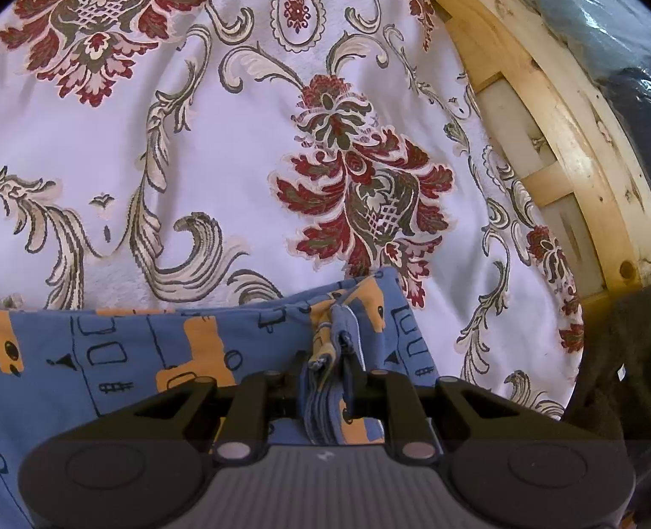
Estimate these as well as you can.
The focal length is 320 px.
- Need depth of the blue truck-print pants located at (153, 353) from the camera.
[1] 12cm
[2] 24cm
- 1
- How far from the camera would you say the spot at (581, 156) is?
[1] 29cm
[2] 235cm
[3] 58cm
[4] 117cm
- 1
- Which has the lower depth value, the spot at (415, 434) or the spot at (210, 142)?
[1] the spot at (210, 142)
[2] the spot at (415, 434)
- 2
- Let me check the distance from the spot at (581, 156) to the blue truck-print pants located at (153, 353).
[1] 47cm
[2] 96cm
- 1
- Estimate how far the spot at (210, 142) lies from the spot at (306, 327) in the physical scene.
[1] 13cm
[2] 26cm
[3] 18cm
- 1
